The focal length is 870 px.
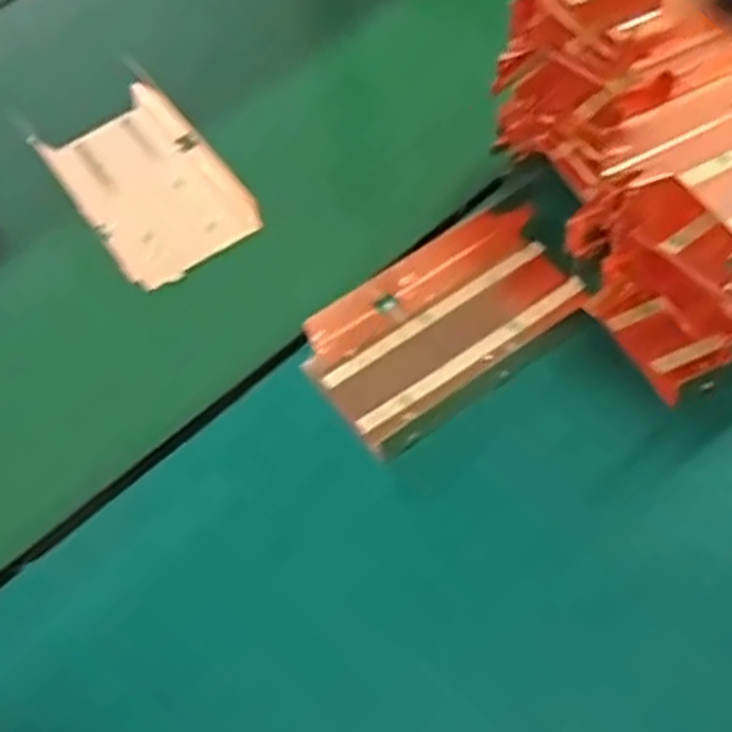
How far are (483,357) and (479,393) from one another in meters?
0.02

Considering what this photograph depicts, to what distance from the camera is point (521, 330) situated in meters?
0.47

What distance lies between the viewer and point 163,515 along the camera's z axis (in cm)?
52.3

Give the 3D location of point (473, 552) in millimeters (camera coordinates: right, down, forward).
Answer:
(54, 94, 436)

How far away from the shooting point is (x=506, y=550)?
0.44 m

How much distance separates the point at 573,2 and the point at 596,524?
0.25 meters

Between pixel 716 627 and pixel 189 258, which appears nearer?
pixel 716 627

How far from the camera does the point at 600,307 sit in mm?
469

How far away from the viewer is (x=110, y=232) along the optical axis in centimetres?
53.0

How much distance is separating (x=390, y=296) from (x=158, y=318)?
0.31 meters

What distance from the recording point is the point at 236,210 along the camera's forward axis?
53.2cm

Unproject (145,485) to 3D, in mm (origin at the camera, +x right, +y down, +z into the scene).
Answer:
(-134, 73, 529)

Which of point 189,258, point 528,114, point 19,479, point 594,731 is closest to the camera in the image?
point 594,731

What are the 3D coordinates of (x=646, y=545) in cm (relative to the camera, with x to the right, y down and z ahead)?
(13.8, 8.8, 42.7)

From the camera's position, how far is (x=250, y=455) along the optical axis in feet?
1.82

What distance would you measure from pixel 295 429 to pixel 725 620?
10.92 inches

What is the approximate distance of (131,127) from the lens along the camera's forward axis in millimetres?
584

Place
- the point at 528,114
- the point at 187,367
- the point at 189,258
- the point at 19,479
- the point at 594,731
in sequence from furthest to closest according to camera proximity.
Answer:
the point at 187,367 > the point at 19,479 > the point at 189,258 > the point at 528,114 > the point at 594,731

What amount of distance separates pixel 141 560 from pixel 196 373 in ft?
0.89

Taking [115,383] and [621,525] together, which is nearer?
[621,525]

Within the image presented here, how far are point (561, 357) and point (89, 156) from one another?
13.08 inches

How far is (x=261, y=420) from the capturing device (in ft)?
1.85

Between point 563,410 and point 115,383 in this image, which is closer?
point 563,410
